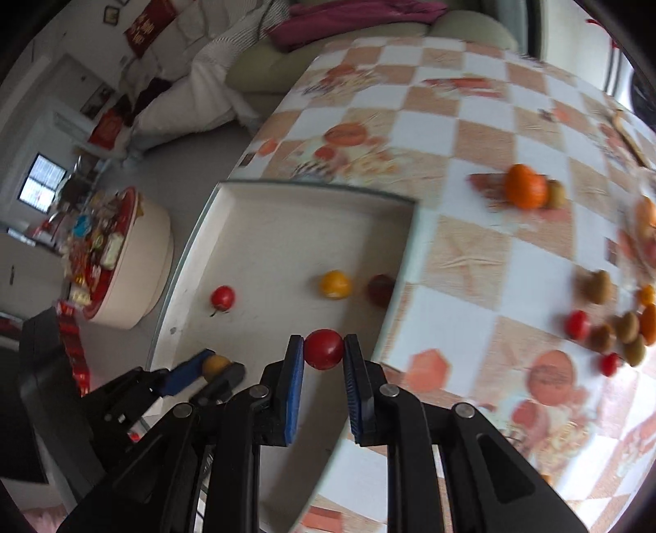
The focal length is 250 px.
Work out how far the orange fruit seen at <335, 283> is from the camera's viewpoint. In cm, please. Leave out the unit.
17.7
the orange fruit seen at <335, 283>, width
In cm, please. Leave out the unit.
2.2
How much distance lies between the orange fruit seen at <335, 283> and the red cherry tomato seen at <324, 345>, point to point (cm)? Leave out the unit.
6.8
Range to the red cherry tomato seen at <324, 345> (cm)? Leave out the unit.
11.6
